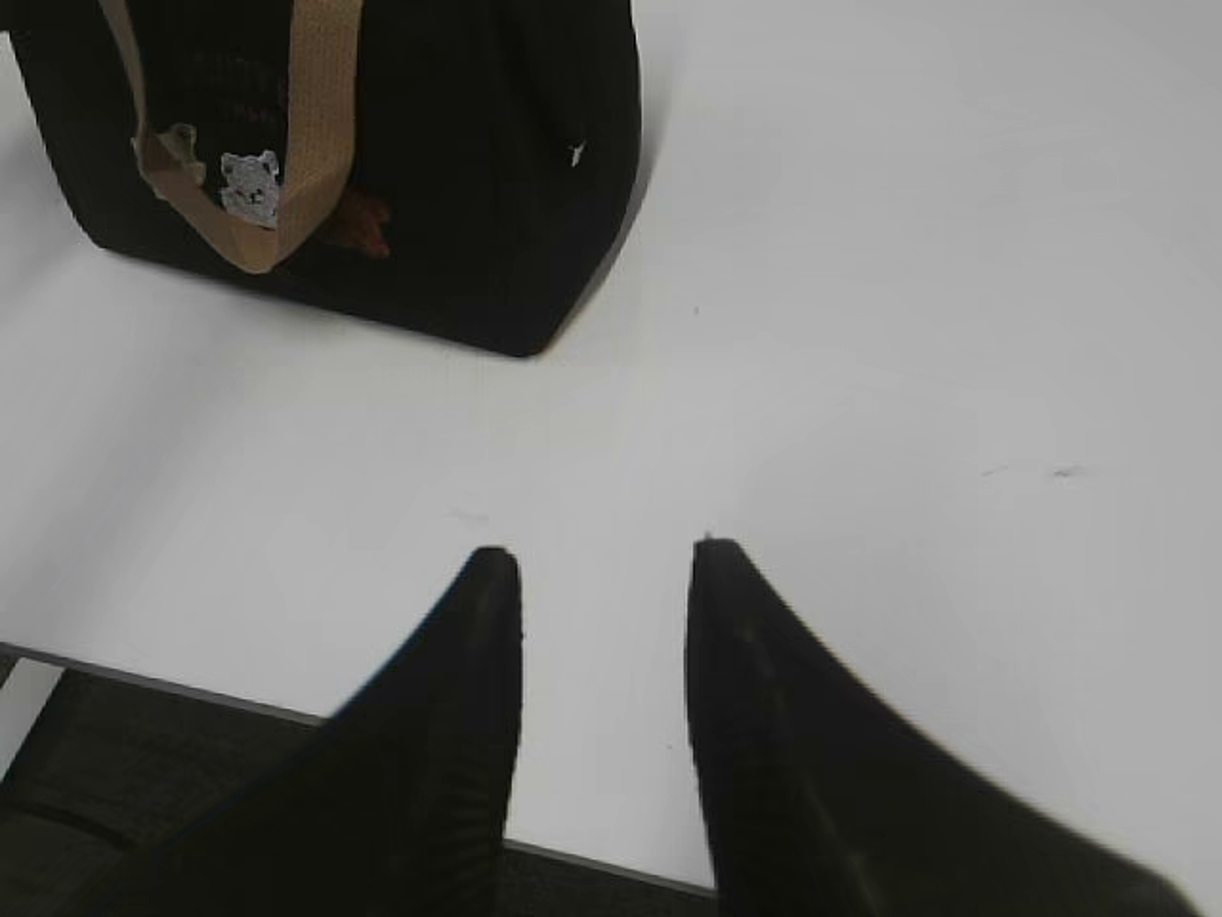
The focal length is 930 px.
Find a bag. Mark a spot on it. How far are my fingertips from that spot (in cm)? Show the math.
Where the fingertips would meet: at (606, 620), depth ≈ 12.1 cm
Bag: at (480, 172), depth ≈ 35.2 cm
Ahead = object depth - fingertip depth = 35.2 - 12.1 = 23.1 cm
Right of the fingertips ≈ -5.0 cm
Down from the fingertips ≈ -12.0 cm
Total distance = √(ahead² + right² + down²) = √(23.1² + (-5.0)² + (-12.0)²) = 26.5 cm
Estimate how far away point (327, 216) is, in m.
0.387
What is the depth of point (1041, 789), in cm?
30.7
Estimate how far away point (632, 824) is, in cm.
31.2
